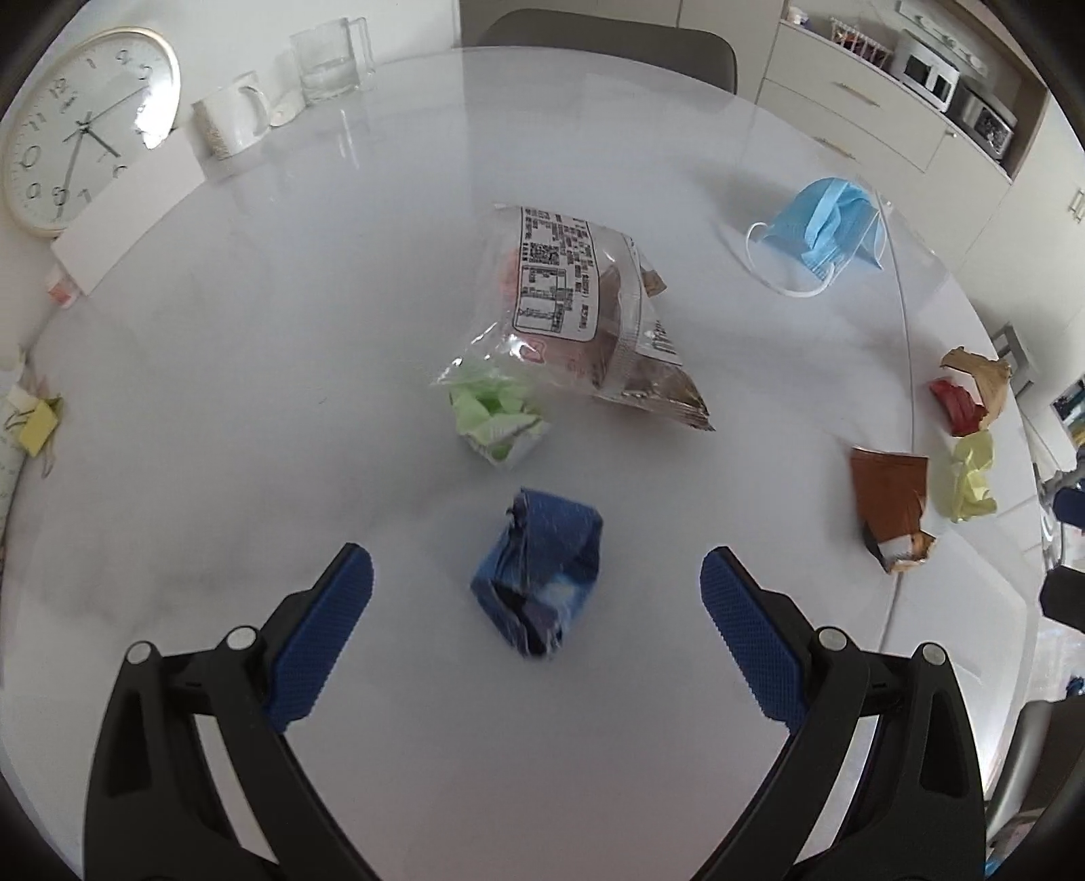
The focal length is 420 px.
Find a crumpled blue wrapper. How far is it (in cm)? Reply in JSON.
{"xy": [537, 572], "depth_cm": 11.3}
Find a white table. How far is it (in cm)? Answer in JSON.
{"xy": [270, 338], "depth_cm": 18.3}
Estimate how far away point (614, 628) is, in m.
0.131
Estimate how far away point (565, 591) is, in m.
0.123
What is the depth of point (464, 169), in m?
0.252
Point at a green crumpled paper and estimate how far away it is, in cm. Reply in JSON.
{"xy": [499, 421], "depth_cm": 13.6}
